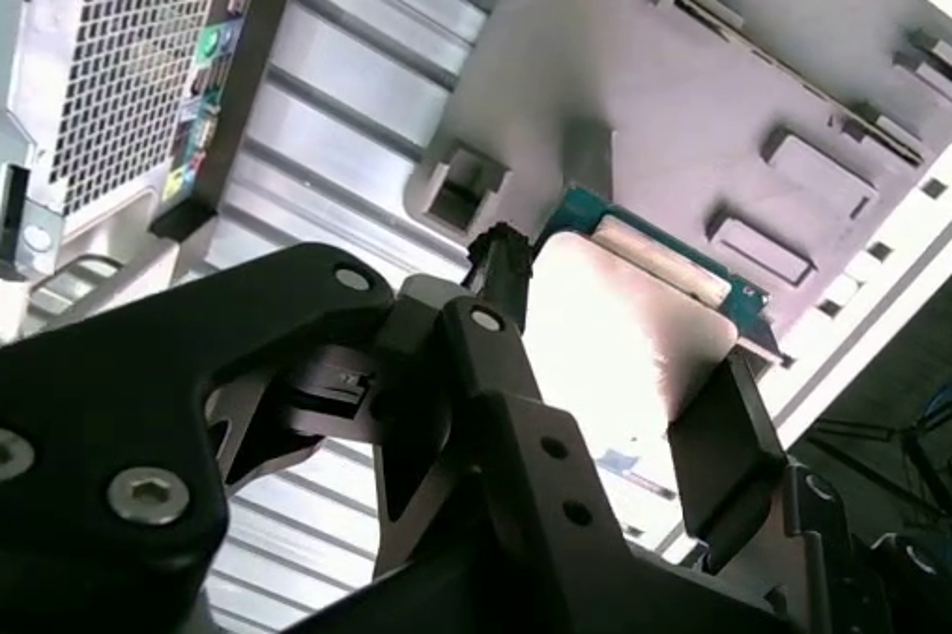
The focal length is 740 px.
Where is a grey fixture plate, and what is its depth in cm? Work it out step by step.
Position in the image: (586, 47)
Endpoints: (492, 16), (895, 204)
Apparent size = sqrt((895 - 492)^2 + (204 - 16)^2) = 445 px
Real size: about 21.6 cm
Distance = focal length * real size / apparent size = 740 * 21.6 / 445 = 35.9 cm
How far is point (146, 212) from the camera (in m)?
0.330
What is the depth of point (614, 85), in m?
0.347
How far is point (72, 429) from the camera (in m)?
0.066
